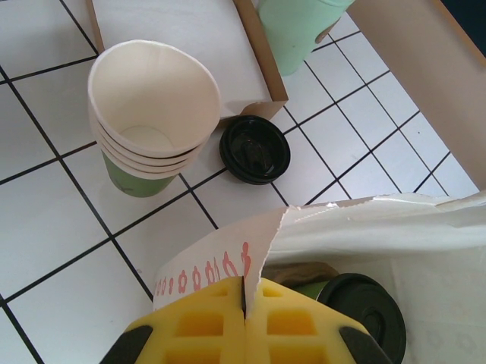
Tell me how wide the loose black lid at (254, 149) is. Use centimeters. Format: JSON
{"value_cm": 9.1}
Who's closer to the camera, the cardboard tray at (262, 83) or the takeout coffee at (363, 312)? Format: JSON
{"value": "takeout coffee"}
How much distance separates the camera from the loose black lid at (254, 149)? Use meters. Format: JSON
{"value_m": 0.386}
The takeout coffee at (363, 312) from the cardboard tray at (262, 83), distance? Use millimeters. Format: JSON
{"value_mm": 305}
